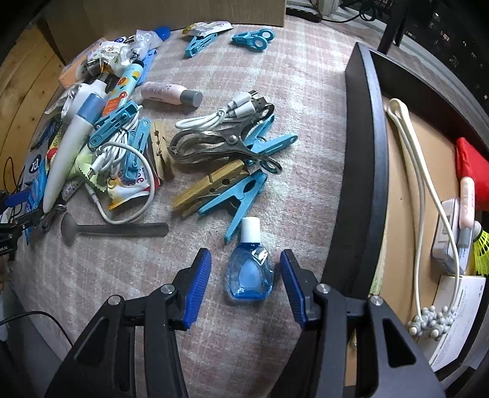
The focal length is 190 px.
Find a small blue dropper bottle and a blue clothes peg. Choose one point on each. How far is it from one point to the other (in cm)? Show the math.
Small blue dropper bottle: pixel (250, 270), depth ≈ 11.3 cm
Blue clothes peg: pixel (257, 44), depth ≈ 15.3 cm
Difference in the image plane ≈ 21.9 cm
Depth difference = 15.3 - 11.3 = 4.0 cm
Distance = sqrt(difference in the image plane^2 + depth difference^2) = sqrt(21.9^2 + 4.0^2) = 22.3 cm
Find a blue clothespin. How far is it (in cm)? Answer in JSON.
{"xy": [259, 177], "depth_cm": 12.4}
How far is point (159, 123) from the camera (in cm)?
14.2
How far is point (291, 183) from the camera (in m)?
0.130
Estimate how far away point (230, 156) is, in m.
0.123
